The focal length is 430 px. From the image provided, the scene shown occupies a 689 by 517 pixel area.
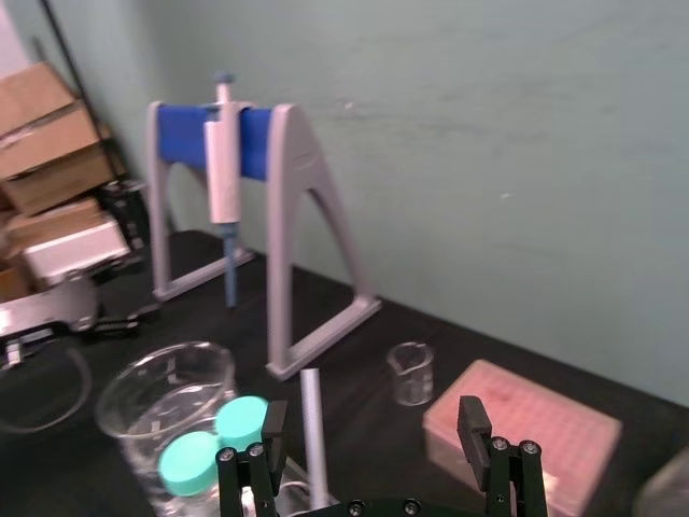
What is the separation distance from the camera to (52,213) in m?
1.57

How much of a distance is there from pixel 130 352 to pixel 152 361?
23.8cm

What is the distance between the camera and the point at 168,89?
125.3cm

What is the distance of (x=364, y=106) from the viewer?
0.79m

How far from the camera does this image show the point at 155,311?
438 millimetres

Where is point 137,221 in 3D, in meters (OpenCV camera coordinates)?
(-0.636, -0.133, 1.269)

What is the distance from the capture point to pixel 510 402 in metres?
0.34

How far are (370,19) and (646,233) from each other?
0.53 metres

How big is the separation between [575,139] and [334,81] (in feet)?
1.47

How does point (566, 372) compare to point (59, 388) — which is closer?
point (566, 372)

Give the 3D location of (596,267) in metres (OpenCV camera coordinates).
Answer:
(0.369, 0.003, 0.627)

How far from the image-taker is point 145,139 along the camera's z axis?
1511 mm

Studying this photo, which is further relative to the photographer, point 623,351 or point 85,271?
point 623,351

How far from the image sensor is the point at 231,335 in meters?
0.55

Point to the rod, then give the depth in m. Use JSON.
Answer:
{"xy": [312, 432], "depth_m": 0.220}

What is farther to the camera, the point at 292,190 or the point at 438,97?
the point at 438,97

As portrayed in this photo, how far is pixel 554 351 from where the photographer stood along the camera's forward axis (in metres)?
0.75

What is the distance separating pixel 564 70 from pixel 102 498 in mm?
694
